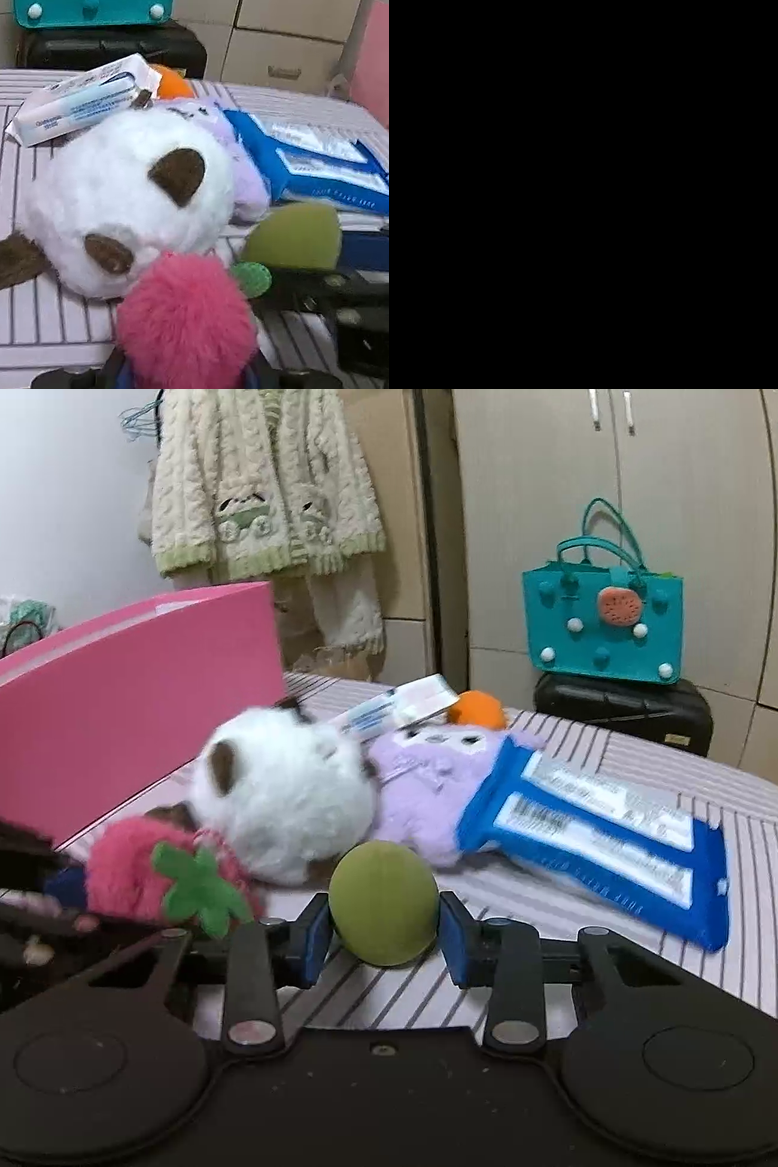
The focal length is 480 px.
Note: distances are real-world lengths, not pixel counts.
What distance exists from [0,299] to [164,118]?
0.10 m

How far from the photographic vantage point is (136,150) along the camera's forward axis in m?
0.17

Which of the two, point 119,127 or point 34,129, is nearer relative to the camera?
point 119,127

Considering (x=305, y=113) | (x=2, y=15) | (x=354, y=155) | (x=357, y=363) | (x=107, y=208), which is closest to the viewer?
(x=357, y=363)

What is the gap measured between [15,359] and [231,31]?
42.67 inches

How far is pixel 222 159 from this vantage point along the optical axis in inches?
7.22

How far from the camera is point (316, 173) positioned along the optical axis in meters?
0.27

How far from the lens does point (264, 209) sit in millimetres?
250

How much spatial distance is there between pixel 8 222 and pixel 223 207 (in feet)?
0.35

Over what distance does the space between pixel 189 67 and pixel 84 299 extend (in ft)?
2.54

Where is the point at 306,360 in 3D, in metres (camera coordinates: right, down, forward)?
(0.048, 0.070, 0.192)

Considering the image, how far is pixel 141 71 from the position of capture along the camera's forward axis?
0.27 meters

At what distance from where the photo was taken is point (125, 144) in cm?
16.6

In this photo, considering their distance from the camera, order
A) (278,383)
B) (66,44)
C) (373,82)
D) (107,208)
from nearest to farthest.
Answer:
(278,383)
(107,208)
(66,44)
(373,82)

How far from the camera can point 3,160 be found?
260mm

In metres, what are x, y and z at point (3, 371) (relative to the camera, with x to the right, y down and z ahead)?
(-0.069, 0.063, 0.156)

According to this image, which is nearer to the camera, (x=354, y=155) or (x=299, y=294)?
(x=299, y=294)

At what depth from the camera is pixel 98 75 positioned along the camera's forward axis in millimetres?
273

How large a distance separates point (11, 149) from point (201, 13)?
908mm

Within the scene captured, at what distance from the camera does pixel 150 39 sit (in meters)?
0.87

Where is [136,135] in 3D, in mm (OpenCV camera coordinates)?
(-20, -21, 168)

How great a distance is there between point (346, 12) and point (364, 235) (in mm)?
1152

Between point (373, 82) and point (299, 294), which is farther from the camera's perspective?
point (373, 82)
